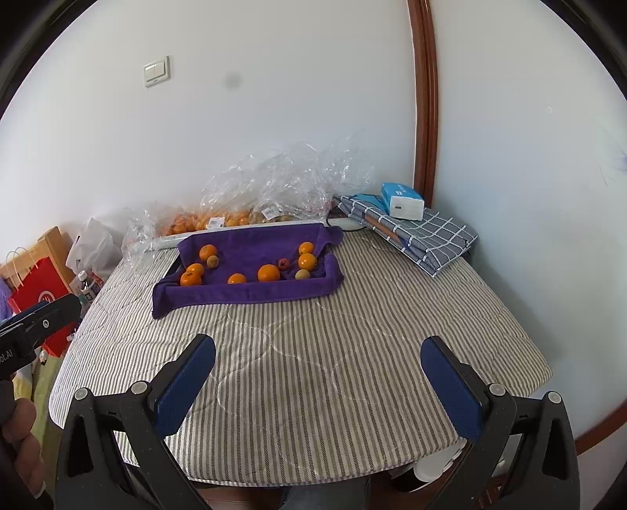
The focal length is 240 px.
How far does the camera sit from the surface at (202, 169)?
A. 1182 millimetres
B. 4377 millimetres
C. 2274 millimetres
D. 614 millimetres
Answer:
D
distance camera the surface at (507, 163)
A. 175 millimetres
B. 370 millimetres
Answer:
B
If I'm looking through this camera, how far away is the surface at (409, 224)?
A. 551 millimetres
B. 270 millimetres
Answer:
A
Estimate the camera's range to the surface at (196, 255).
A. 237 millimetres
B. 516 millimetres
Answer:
B
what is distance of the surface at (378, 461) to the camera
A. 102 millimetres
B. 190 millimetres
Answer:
B
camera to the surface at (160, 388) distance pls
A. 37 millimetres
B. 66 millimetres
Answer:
B
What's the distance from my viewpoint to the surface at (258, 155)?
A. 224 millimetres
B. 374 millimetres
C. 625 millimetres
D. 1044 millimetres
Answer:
C
